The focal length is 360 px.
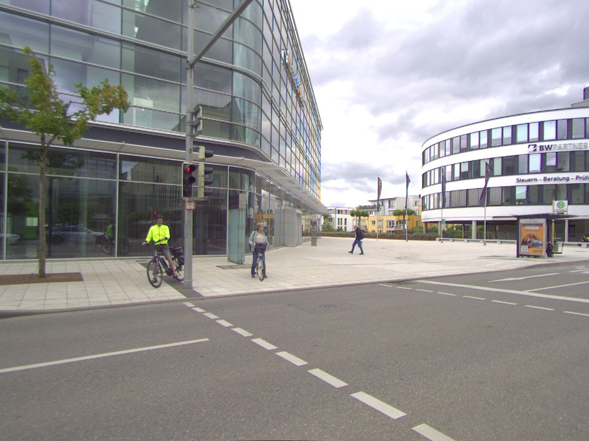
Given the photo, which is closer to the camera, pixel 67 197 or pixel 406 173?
pixel 67 197

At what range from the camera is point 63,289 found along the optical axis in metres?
8.23

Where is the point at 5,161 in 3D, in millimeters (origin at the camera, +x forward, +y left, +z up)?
(12308, 10183, 1983)

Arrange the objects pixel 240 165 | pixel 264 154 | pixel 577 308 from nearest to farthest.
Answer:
1. pixel 577 308
2. pixel 240 165
3. pixel 264 154

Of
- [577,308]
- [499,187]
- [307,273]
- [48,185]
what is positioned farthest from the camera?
[499,187]

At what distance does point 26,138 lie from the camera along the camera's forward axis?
12.3 m

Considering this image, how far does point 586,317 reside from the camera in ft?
20.9

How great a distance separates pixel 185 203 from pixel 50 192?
7.35 m

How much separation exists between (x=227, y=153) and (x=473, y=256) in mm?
14763

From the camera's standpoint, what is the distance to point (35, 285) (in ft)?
27.3

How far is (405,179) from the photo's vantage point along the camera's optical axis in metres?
48.6

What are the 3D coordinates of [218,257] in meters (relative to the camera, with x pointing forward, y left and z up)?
(15.31, 3.23, -1.53)

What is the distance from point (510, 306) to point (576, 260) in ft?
49.6

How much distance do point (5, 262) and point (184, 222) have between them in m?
7.59

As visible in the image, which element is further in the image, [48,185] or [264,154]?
[264,154]

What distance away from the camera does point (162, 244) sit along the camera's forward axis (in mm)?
9768

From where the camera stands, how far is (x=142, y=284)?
911cm

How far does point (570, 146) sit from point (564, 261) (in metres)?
32.7

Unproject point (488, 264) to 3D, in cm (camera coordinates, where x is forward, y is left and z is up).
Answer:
(1656, -861, -188)

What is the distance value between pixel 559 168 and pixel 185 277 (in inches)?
1948

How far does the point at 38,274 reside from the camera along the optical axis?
9.68 metres

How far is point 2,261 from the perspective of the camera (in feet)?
39.7

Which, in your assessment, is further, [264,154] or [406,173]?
[406,173]
